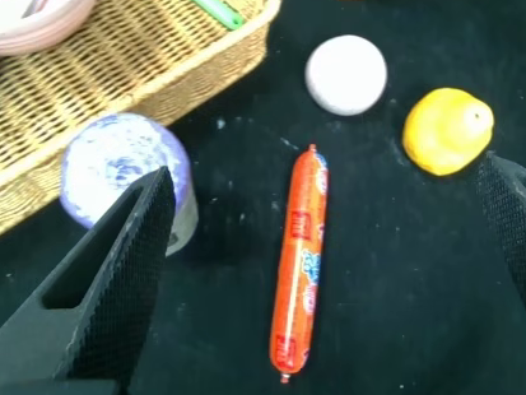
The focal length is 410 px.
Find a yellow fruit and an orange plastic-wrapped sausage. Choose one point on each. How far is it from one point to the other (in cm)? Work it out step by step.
Yellow fruit: pixel (448, 121), depth ≈ 32.0 cm
Orange plastic-wrapped sausage: pixel (298, 270), depth ≈ 29.7 cm
Difference across the image ≈ 16.2 cm
Depth difference = 32.0 − 29.7 = 2.3 cm
Straight-line distance = √(difference across the image² + depth difference²) = √(16.2² + 2.3²) = 16.4 cm
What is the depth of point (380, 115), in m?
0.378
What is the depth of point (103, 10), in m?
0.341
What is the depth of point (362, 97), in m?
0.339
